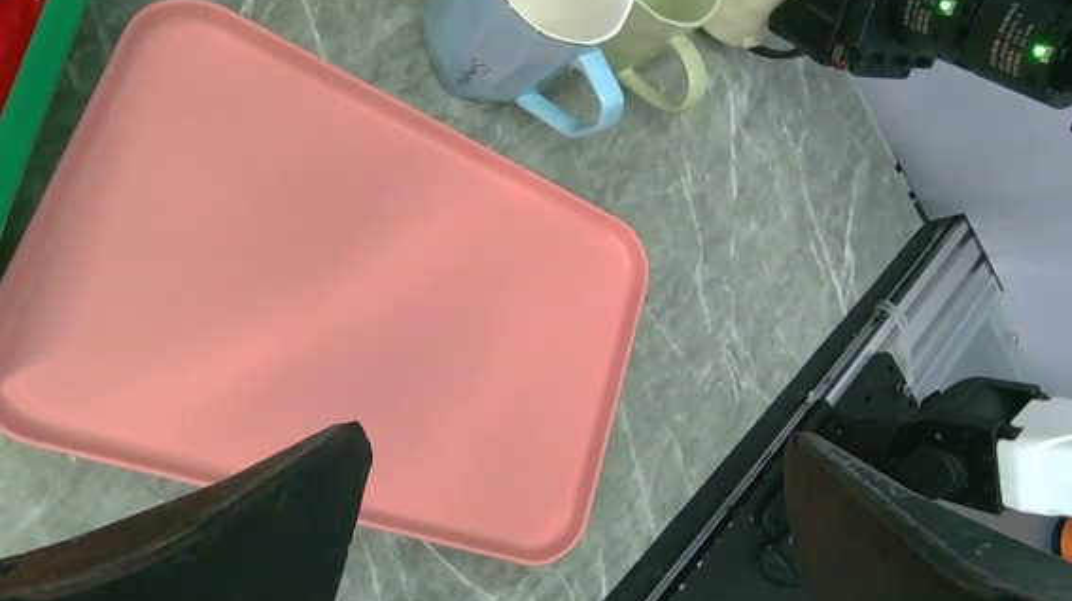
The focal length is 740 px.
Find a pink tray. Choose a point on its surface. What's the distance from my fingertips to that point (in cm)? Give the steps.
Where the fingertips would meet: pixel (573, 444), depth ≈ 14.9 cm
Pink tray: pixel (267, 256), depth ≈ 37.0 cm
Forward = object depth - fingertip depth = 37.0 - 14.9 = 22.1 cm
Right of the fingertips ≈ -16.2 cm
Down from the fingertips ≈ -6.8 cm
Total distance = √(forward² + right² + down²) = √(22.1² + (-16.2)² + (-6.8)²) = 28.2 cm
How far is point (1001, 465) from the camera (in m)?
0.446
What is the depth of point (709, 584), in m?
0.508
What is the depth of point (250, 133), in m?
0.369
